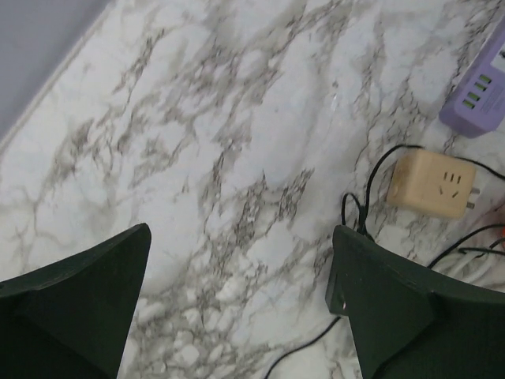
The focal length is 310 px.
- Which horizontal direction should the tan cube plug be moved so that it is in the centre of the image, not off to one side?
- Left
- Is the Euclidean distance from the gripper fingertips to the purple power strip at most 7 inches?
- No
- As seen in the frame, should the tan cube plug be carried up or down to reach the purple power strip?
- Up
